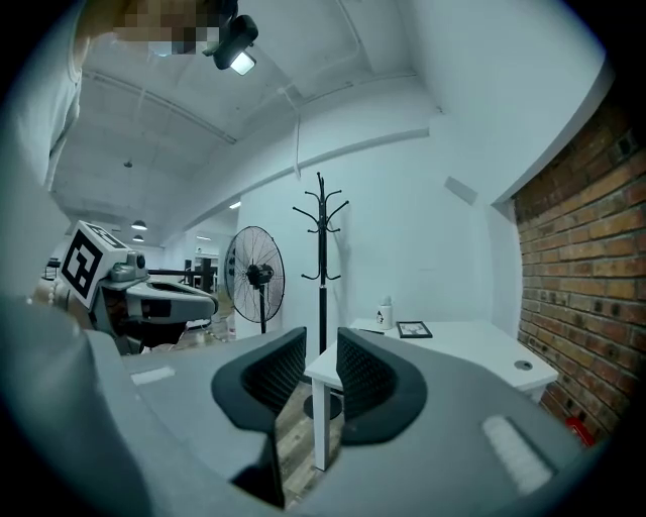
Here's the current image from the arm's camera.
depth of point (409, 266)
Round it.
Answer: I'd estimate 35 in.
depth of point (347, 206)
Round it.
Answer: I'd estimate 46 in.
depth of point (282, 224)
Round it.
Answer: I'd estimate 58 in.
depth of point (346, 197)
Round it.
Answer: I'd estimate 46 in.
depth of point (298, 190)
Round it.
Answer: I'd estimate 56 in.
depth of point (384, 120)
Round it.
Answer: I'd estimate 39 in.
